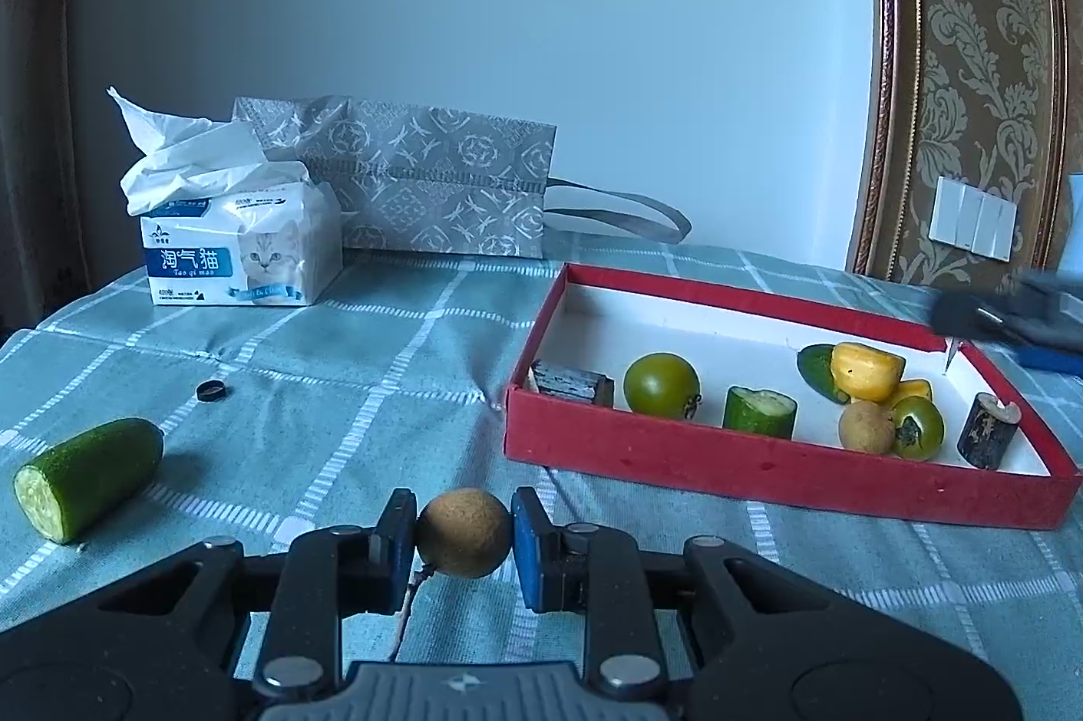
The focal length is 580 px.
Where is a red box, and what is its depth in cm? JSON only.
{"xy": [599, 320], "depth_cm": 37.3}
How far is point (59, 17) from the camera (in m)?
0.666
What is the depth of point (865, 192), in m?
0.564
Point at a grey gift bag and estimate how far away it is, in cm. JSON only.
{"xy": [420, 178], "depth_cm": 46.9}
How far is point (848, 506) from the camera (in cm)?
19.7
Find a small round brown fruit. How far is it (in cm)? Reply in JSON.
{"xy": [462, 534], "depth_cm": 12.3}
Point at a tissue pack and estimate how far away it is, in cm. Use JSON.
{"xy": [253, 247], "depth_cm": 35.6}
